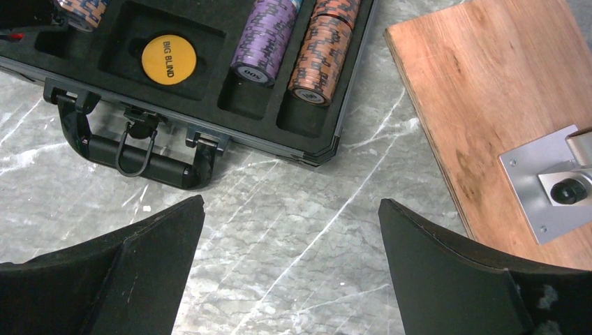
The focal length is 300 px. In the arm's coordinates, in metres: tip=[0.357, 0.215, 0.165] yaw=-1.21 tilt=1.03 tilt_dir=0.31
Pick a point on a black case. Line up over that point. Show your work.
Black case: at (85, 64)
Going straight down, the gripper lands at: (284, 209)
Error right in the picture ≈ -0.166 m
Error up in the picture ≈ 0.117 m
Picture right, in the arm's axes = (cos(yaw), sin(yaw)) = (cos(-1.21), sin(-1.21)) = (0.353, -0.936)
Picture up, in the arm's axes = (-sin(yaw), cos(yaw)) = (0.936, 0.353)
Move = error right × picture right + error up × picture up = -0.166 × (0.353, -0.936) + 0.117 × (0.936, 0.353) = (0.051, 0.197) m
Target = tip + move = (0.357, 0.215) + (0.051, 0.197) = (0.408, 0.412) m
Length of the move = √(0.051² + 0.197²) = 0.203 m
Already lined up (within 0.02 m)? 0.203 ≥ 0.02, so no
